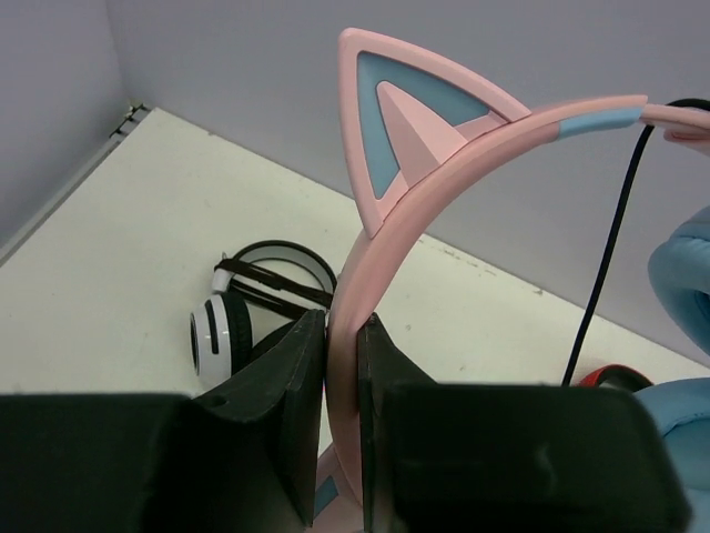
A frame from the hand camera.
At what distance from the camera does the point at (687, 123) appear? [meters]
0.132 m
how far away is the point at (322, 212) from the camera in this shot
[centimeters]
62.8 cm
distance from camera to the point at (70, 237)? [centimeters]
51.3 cm
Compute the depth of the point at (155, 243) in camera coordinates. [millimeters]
538 mm
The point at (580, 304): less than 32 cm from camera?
no
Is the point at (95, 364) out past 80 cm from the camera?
no
